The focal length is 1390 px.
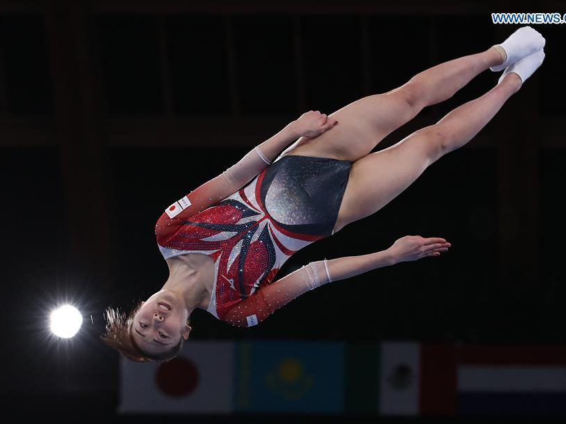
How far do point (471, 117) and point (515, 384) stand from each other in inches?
268

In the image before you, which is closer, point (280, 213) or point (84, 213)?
point (280, 213)

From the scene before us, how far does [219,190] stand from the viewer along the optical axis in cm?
689

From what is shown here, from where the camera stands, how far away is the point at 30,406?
14380 mm

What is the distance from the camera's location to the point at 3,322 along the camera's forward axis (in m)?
14.6

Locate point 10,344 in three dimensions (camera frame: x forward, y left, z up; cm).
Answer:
(1444, 284, -138)

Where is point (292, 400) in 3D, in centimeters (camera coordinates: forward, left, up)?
(1378, -10, -188)

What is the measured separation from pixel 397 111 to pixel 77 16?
7369mm

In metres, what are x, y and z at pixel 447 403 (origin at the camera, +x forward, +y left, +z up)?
(13.74, -1.63, -1.90)

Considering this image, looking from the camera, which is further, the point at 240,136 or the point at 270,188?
the point at 240,136

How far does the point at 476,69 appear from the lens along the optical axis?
24.9 feet

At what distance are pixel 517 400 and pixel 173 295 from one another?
25.2 feet

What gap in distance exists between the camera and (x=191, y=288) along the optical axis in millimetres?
6971

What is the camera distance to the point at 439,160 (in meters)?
15.3

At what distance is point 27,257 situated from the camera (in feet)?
50.3

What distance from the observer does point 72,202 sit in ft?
49.7

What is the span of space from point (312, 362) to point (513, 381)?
1996mm

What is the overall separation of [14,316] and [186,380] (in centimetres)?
205

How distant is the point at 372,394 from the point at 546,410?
1710 mm

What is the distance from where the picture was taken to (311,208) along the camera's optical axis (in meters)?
7.10
